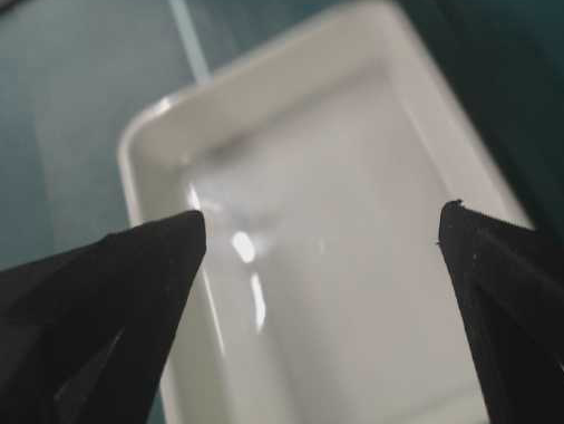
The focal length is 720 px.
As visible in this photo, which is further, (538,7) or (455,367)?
(538,7)

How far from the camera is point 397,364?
0.403 meters

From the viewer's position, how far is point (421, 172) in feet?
1.492

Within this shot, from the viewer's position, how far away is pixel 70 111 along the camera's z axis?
2.012ft

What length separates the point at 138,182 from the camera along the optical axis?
51.2 centimetres

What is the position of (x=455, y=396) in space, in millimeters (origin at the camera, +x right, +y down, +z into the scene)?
(92, 98, 381)

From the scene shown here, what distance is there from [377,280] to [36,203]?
0.293m

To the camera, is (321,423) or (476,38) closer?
(321,423)

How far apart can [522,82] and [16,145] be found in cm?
41.2

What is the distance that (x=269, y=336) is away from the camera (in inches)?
17.34

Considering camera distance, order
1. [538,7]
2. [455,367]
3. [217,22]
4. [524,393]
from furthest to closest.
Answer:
1. [217,22]
2. [538,7]
3. [455,367]
4. [524,393]

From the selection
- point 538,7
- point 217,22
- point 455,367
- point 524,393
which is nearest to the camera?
point 524,393

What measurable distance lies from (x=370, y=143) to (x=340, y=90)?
0.176 feet

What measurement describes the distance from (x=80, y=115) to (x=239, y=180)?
0.178 m

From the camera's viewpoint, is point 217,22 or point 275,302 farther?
point 217,22

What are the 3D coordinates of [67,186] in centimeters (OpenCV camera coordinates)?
(-16.8, -2.0, 57.2)

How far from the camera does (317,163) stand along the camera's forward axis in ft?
1.604

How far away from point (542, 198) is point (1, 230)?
406 millimetres

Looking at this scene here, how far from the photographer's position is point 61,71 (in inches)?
25.29

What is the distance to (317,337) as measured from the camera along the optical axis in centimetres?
42.9

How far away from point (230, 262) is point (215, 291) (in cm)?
2.1

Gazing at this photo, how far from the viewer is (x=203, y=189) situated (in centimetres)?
51.7

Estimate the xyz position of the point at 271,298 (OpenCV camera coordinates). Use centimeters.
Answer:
(-0.7, 5.4, 45.3)
